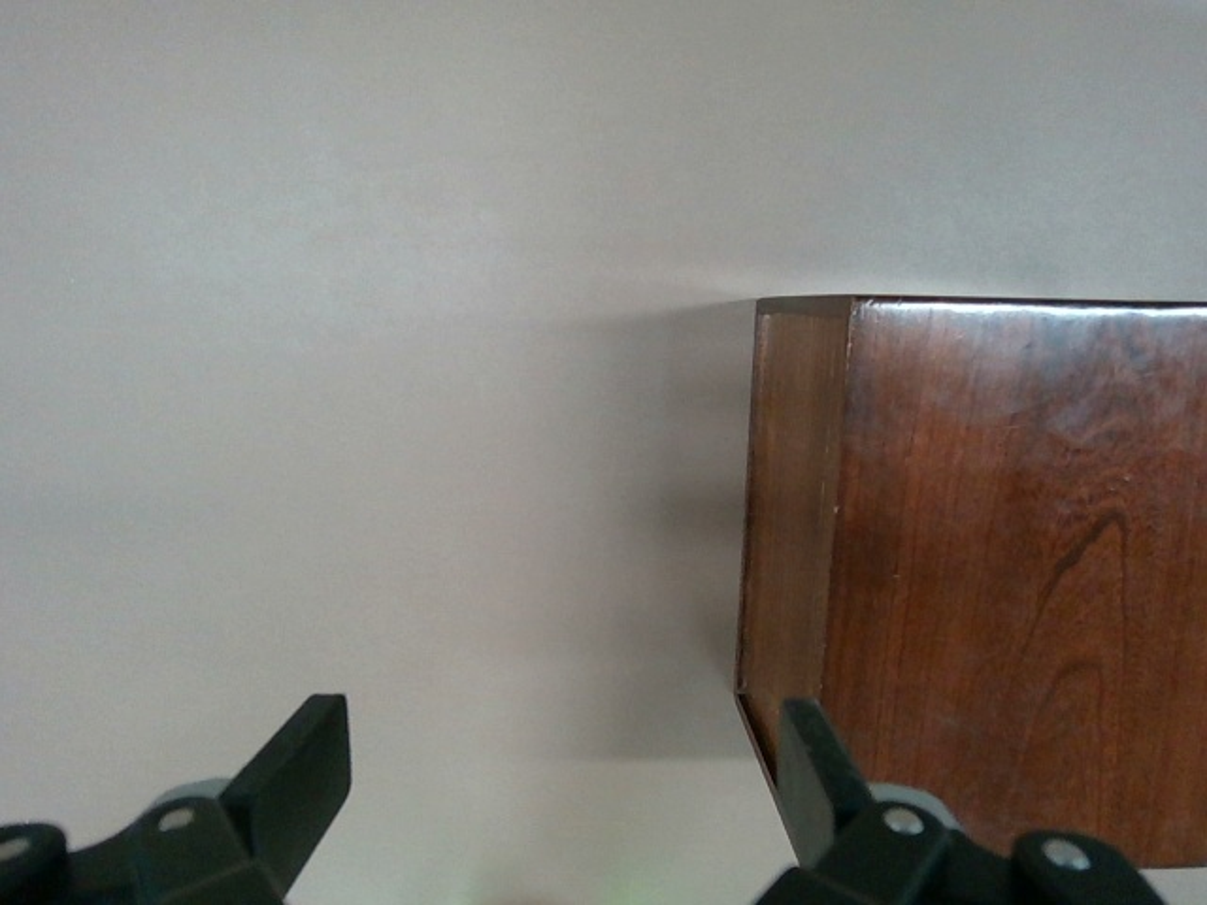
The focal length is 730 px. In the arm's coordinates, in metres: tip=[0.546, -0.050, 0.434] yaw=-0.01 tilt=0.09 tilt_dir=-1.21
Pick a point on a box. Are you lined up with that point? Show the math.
Box: at (1000, 568)
Where the gripper would land: (580, 445)
Error right in the picture: about 0.236 m
Error up in the picture: about -0.042 m
Picture right, in the arm's axes = (cos(yaw), sin(yaw)) = (cos(-0.01), sin(-0.01)) = (1.000, -0.010)
Picture up, in the arm's axes = (-sin(yaw), cos(yaw)) = (0.010, 1.000)
Move = error right * picture right + error up * picture up = 0.236 * (1.000, -0.010) + (-0.042) * (0.010, 1.000) = (0.236, -0.044) m
Goal = tip + move = (0.546, -0.050) + (0.236, -0.044) = (0.782, -0.094) m
Distance to move = sqrt(0.236^2 + (-0.044)^2) = 0.240 m
Lined up (within 0.02 m)? 0.240 >= 0.02, so no
